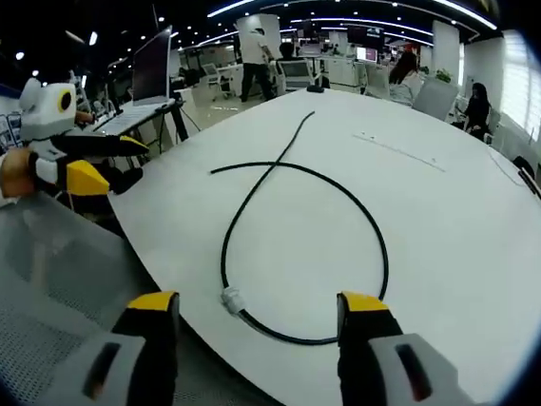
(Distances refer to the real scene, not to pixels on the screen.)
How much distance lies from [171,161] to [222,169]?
18.7 cm

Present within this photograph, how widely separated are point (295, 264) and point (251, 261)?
59mm

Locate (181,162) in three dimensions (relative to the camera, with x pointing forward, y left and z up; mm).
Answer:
(495, 239, 111)

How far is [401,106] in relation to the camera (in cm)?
79.8

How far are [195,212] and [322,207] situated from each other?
22.3 cm

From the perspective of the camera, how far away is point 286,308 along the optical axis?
21.1cm

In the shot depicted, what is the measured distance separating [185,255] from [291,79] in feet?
9.394

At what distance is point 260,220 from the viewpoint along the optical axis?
318mm

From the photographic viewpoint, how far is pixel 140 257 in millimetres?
277

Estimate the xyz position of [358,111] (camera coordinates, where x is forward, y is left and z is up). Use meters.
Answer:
(0.692, -0.357, 0.366)

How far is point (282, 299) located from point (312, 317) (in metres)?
0.042

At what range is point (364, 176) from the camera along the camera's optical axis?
1.250 feet

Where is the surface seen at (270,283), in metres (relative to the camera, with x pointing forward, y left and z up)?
(0.237, -0.001, -0.101)

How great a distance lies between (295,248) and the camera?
0.273 metres

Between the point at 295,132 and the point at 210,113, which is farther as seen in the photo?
the point at 210,113

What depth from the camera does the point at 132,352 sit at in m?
0.038

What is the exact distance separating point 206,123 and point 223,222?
3103mm

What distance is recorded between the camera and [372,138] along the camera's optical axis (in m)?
0.508

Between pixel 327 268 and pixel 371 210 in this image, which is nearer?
pixel 327 268

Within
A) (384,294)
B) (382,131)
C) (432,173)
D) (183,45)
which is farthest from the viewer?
(183,45)

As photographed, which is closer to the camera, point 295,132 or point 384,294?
point 384,294

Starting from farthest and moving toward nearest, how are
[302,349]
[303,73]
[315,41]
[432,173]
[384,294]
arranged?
[315,41] → [303,73] → [432,173] → [384,294] → [302,349]

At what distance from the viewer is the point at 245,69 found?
120.97 inches
